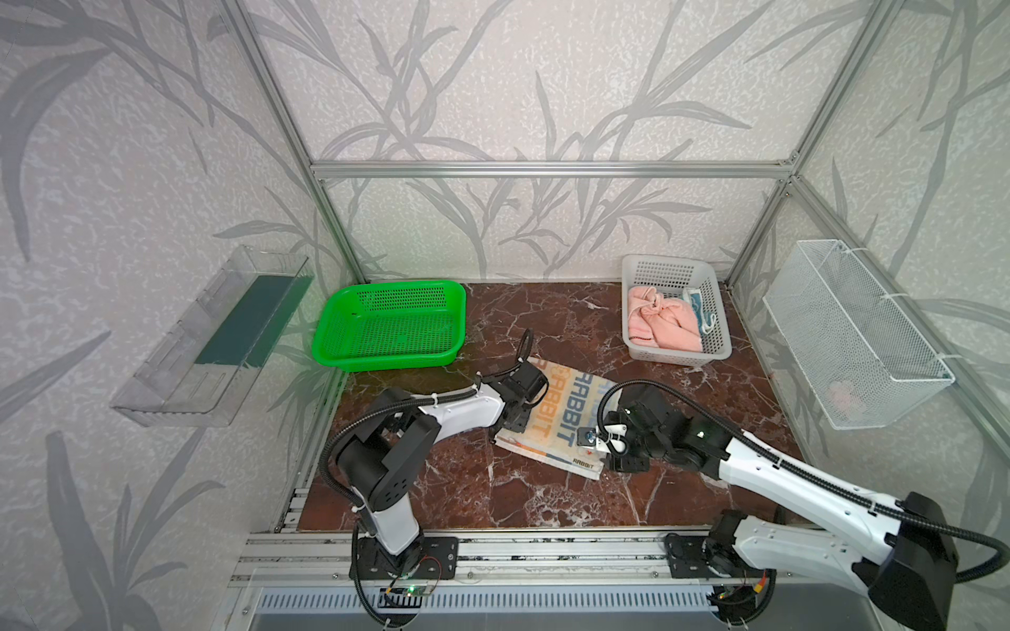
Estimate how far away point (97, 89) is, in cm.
51.0
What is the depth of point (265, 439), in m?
0.836
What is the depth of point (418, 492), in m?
0.836
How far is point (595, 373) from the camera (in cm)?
102.4
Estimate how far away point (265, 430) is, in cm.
83.5
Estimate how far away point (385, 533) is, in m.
0.589
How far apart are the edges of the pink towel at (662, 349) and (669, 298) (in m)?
0.146
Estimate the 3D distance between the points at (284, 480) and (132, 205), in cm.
63.5
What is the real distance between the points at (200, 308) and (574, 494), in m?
0.791
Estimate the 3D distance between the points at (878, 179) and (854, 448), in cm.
55.4
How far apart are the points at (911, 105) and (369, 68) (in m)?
1.040
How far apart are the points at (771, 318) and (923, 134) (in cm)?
41.2
